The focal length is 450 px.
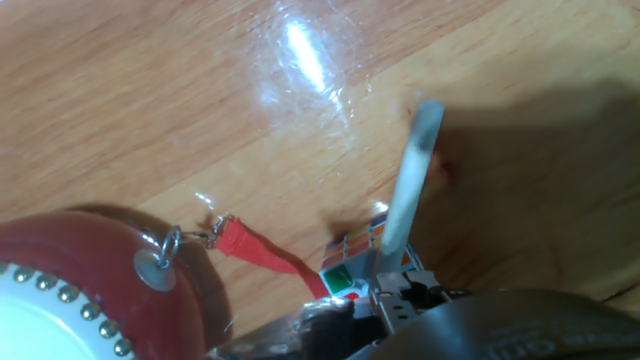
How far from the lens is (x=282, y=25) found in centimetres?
29.8

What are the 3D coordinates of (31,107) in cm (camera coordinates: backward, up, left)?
(-32.1, 5.3, 20.8)

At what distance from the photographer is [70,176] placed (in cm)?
32.9

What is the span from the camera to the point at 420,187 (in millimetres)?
247

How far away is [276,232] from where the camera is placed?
327 millimetres

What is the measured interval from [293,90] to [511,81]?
0.14 m

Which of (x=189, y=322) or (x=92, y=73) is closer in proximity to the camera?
(x=189, y=322)

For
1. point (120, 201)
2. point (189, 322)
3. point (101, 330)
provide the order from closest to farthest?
point (101, 330) < point (189, 322) < point (120, 201)

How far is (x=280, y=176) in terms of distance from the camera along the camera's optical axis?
12.54 inches

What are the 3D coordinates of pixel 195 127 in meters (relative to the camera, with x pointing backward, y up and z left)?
(-0.316, 0.039, 0.091)

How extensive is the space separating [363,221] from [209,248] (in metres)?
0.11

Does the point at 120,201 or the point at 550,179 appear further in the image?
the point at 120,201

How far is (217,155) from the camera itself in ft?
1.04

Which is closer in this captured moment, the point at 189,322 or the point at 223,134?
the point at 189,322

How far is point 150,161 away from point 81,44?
0.09 metres

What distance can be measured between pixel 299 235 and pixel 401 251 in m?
0.09

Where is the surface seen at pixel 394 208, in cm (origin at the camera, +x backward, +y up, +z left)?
(-25.2, -1.4, -3.8)

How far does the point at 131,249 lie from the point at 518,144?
256mm

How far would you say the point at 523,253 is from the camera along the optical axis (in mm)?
318

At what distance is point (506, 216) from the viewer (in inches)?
12.34

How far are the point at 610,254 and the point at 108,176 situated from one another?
1.173ft

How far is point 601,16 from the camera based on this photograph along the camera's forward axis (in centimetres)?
28.4

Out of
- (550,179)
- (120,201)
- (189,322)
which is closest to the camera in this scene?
(189,322)
